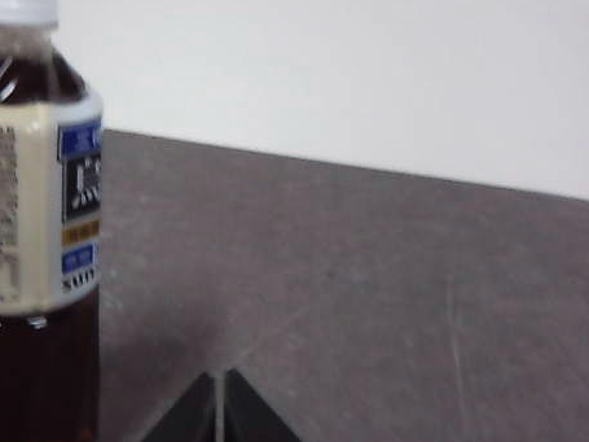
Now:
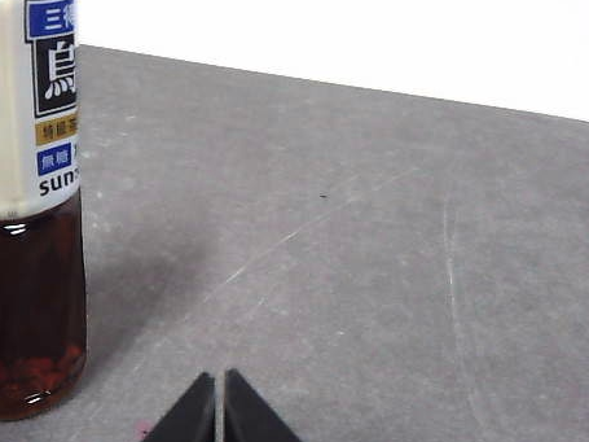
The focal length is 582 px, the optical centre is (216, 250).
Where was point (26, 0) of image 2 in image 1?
[60, 127]
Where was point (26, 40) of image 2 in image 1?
[58, 160]
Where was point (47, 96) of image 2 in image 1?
[74, 206]
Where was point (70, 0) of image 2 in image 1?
[98, 125]
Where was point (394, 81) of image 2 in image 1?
[396, 160]
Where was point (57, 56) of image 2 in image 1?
[85, 171]
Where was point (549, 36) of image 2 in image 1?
[545, 120]
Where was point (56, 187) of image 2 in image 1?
[78, 284]
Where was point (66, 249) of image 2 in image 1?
[84, 339]
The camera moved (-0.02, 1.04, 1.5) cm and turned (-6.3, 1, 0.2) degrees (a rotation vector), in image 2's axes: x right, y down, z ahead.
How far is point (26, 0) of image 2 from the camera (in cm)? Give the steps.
In image 1: (60, 127)
Lens distortion: small
Without the rotation = (60, 127) rotated by (6.3, -1, -0.2) degrees = (44, 58)
Shift in y = 58 − 0 = 58 px
Pixels from centre = 58 − 250 = -192 px
Depth = (focal length × move down − pixels from centre × move ahead) ÷ shift = (582 × 1.04 − (-192) × 1.5) ÷ 58 = (605.28 − (-288)) ÷ 58 = 893.28 ÷ 58 = 15.4 cm
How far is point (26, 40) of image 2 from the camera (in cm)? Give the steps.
In image 1: (58, 160)
Lens distortion: small
Without the rotation = (58, 160) rotated by (6.3, -1, -0.2) degrees = (43, 93)
Shift in y = 93 − 40 = 53 px
Pixels from centre = 93 − 250 = -157 px
Depth = (focal length × move down − pixels from centre × move ahead) ÷ shift = (582 × 1.04 − (-157) × 1.5) ÷ 53 = (605.28 − (-235.5)) ÷ 53 = 840.78 ÷ 53 = 15.9 cm
